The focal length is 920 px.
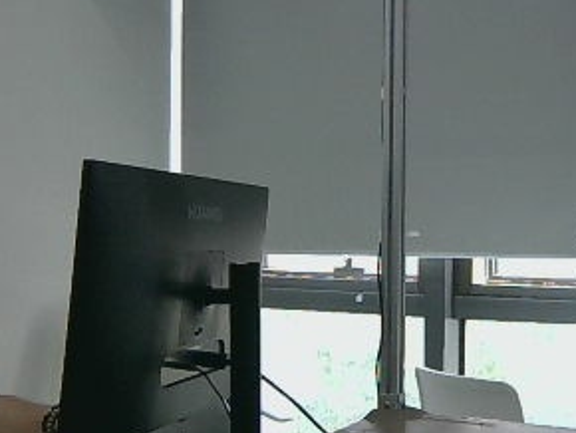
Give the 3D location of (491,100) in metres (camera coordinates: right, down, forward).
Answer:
(0.572, -0.328, 2.551)

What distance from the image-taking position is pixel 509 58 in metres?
2.527

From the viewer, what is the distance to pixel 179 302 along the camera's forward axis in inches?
46.70

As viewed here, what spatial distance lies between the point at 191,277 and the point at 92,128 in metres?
1.552

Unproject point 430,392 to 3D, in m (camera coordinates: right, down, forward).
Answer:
(0.324, 0.403, 2.091)

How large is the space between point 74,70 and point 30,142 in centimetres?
26.9

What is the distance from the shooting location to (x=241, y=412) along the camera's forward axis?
1188 mm

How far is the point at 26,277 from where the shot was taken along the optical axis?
8.017 feet

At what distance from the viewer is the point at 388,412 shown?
4.478 feet

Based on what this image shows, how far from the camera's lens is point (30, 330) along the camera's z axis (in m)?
2.452

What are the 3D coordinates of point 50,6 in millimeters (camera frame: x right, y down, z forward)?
(-620, -553, 2513)

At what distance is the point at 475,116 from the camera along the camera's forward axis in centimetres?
257.2

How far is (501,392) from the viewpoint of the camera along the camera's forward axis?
1979 millimetres

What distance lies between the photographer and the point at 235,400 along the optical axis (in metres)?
1.194

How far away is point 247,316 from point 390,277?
0.263m
